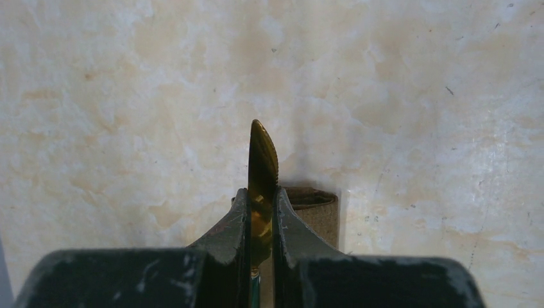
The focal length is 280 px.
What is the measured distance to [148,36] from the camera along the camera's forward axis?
260 mm

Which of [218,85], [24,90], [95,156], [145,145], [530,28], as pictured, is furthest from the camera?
[24,90]

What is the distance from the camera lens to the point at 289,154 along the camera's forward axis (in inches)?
9.13

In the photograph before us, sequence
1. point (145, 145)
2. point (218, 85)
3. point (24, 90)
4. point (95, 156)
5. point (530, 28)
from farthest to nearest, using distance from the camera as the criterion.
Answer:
point (24, 90)
point (95, 156)
point (145, 145)
point (218, 85)
point (530, 28)

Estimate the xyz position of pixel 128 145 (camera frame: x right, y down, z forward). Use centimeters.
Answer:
(-15.3, -1.1, 29.3)

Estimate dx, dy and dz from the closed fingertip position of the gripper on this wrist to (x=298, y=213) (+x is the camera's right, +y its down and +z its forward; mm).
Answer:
(23, 22, 54)

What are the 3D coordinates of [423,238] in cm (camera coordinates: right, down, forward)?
(11.4, 6.2, 20.7)

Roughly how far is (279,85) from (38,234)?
406mm

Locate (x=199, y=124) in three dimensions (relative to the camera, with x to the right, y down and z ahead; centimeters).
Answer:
(-6.8, -2.9, 25.8)

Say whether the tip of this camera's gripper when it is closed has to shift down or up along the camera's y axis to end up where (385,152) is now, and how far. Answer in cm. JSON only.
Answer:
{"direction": "up", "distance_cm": 2.3}

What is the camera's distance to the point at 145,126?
0.280 m

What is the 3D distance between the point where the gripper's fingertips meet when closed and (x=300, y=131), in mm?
90

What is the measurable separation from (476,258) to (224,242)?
20.5cm

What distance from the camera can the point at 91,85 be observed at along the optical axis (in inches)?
11.67

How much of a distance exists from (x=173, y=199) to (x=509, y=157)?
11.08 inches

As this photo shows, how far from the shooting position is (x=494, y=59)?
17.3 centimetres

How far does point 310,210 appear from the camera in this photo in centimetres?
20.6

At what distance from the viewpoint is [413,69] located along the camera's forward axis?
18.9 centimetres

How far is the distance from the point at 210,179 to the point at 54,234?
271 millimetres

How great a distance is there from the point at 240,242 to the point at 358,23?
18.1 cm

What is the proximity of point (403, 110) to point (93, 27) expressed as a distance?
30.5 cm

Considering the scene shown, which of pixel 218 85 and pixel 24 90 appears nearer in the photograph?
pixel 218 85

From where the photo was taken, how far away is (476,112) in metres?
0.181

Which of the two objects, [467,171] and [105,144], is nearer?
[467,171]

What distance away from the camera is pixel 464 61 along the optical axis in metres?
0.178

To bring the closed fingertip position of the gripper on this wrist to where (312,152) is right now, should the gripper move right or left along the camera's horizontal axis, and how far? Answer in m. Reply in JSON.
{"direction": "right", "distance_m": 0.037}

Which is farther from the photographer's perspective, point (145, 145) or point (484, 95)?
point (145, 145)
